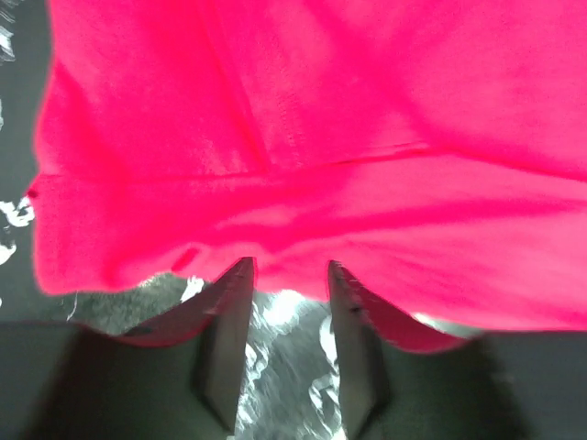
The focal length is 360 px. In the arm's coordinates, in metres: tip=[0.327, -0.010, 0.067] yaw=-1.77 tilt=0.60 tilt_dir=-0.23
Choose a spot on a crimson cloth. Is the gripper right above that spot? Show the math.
Crimson cloth: at (400, 141)
Where the gripper would land: (289, 230)
Offset right in the image ≈ 0.061 m
Offset up in the image ≈ 0.051 m
Image right, in the arm's axes = (cos(yaw), sin(yaw)) = (cos(-1.77), sin(-1.77)) = (-0.198, -0.980)
Image up, in the arm's axes = (-sin(yaw), cos(yaw)) = (0.980, -0.198)
Move = offset right × image right + offset up × image up = 0.061 × (-0.198, -0.980) + 0.051 × (0.980, -0.198) = (0.038, -0.070) m
New position = tip + move = (0.327, -0.010) + (0.038, -0.070) = (0.365, -0.080) m
Distance to move = √(0.038² + (-0.070)²) = 0.080 m
Lined up (within 0.02 m)? 0.080 ≥ 0.02, so no
